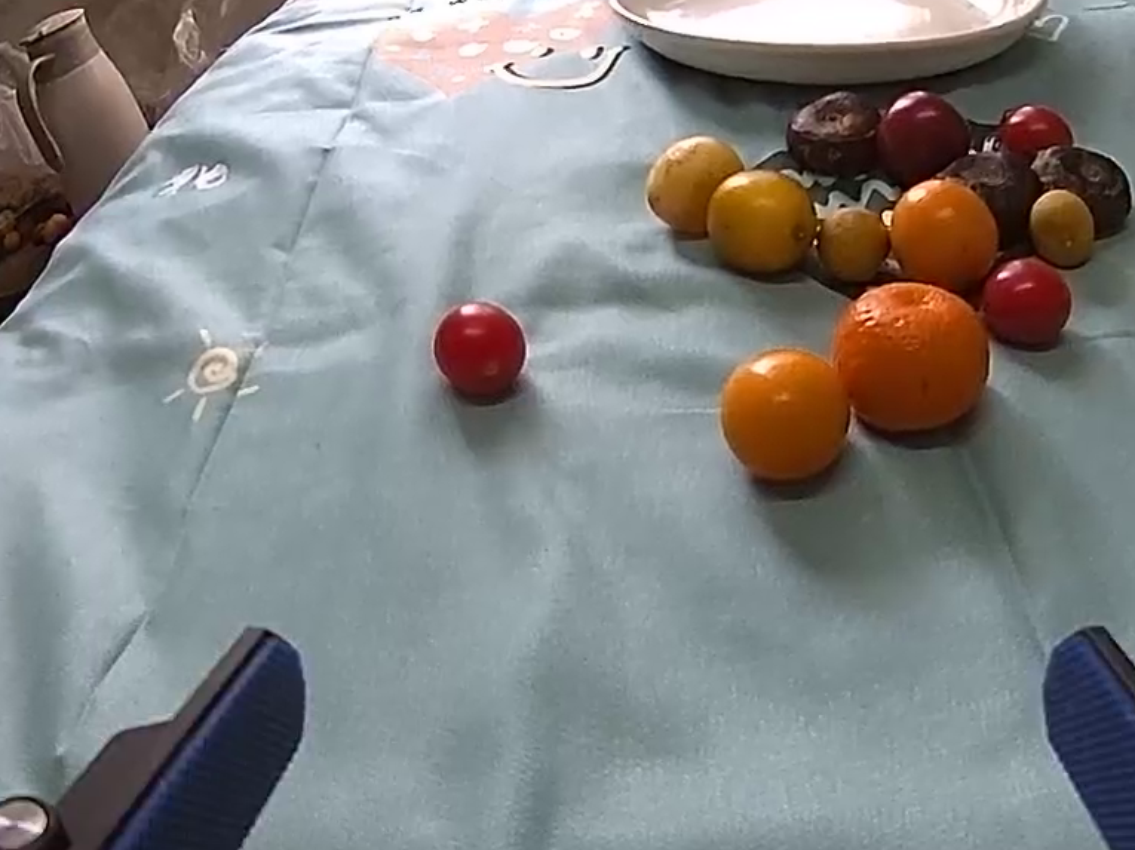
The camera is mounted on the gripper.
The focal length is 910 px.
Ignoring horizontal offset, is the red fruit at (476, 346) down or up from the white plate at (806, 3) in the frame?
Down.
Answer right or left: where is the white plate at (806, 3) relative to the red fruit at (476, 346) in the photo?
Right.
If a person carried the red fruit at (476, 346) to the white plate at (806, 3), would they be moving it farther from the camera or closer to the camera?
Farther.
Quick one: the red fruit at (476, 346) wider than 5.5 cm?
Nope.
